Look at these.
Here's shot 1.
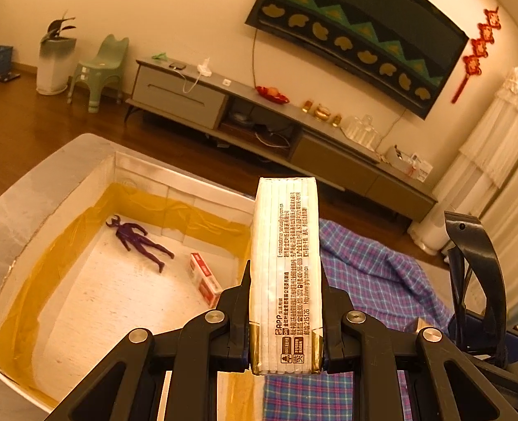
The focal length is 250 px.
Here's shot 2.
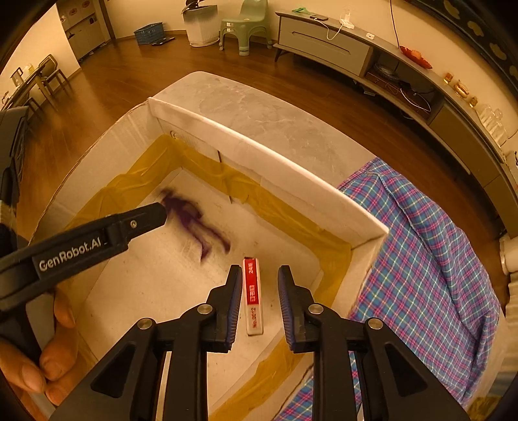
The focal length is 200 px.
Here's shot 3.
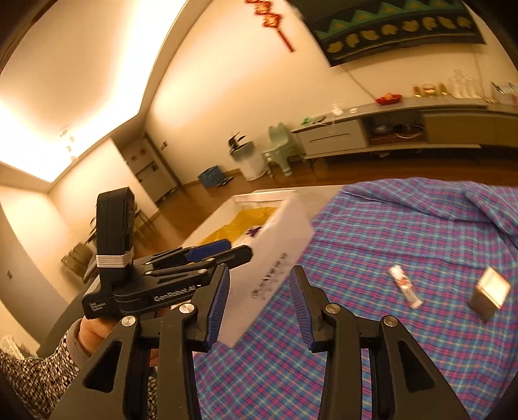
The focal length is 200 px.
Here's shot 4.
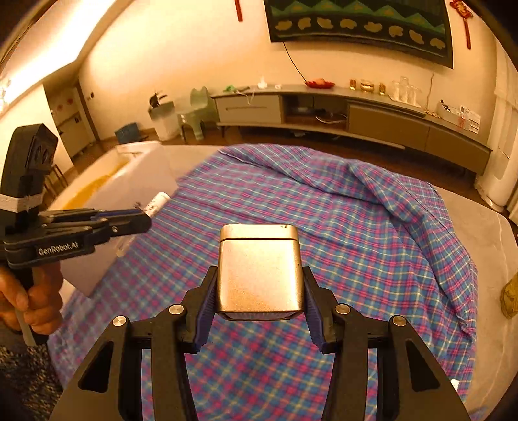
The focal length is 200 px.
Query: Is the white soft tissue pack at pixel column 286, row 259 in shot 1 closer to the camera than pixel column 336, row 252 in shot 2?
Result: yes
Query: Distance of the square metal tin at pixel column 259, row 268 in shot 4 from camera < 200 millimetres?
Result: yes
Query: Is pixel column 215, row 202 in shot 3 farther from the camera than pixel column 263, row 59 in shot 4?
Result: yes
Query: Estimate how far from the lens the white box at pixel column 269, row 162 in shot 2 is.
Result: roughly 115 millimetres
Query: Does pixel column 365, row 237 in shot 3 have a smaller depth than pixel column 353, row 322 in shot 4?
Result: no
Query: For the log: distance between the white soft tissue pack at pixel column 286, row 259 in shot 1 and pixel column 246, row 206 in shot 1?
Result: roughly 251 millimetres
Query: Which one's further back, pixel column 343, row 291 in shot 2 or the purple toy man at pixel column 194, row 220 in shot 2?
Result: the purple toy man at pixel column 194, row 220 in shot 2
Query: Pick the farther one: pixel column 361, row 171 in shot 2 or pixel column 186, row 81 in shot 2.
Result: pixel column 186, row 81 in shot 2
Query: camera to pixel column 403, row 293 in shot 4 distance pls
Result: roughly 180 millimetres
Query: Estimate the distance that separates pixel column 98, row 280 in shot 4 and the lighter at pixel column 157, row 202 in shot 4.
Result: roughly 237 millimetres
